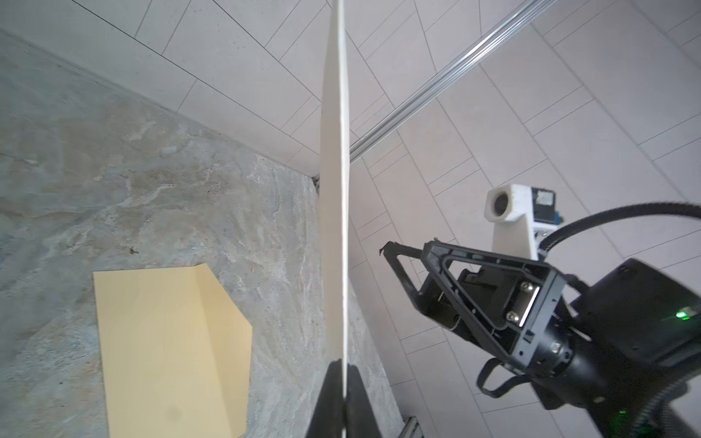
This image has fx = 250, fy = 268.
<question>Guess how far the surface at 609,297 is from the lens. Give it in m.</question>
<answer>0.194m</answer>
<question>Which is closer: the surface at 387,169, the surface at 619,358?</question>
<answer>the surface at 619,358</answer>
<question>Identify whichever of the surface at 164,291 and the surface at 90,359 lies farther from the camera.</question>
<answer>the surface at 164,291</answer>
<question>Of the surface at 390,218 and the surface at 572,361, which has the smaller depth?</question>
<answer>the surface at 572,361</answer>
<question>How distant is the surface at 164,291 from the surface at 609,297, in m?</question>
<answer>0.460m</answer>
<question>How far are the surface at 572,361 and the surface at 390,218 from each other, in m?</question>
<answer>0.558m</answer>
